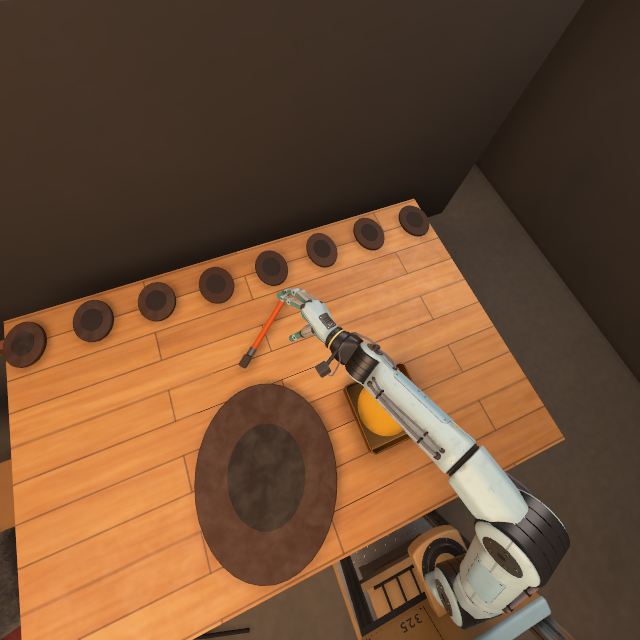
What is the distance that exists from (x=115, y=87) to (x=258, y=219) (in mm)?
685

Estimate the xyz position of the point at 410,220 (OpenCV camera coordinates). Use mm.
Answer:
(400, -439, 1243)

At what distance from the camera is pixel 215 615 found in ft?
2.533

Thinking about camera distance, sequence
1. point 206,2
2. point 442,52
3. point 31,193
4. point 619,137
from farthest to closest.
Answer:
point 619,137
point 442,52
point 31,193
point 206,2

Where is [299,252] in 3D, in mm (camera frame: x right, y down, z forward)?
(-86, -282, 1176)

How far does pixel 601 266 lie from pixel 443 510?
1868mm

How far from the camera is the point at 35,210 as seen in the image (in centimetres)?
92.2

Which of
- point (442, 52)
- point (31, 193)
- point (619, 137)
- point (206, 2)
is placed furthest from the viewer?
point (619, 137)

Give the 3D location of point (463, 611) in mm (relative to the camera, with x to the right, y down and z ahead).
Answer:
(331, 671, 648)

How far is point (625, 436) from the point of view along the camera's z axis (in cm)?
176.7

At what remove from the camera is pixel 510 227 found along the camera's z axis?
2.272m

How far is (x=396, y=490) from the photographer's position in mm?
901

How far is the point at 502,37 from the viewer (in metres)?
1.006

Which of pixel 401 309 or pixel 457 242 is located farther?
pixel 457 242

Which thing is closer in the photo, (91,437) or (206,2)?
(206,2)

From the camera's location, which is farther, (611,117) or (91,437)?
(611,117)

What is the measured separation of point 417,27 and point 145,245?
49.87 inches

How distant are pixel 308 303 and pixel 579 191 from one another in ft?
7.326

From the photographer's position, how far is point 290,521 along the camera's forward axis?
83.7 centimetres

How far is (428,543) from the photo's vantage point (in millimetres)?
825

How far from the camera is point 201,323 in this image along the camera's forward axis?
1048 mm

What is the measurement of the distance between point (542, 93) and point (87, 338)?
2886mm

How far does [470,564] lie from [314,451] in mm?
473
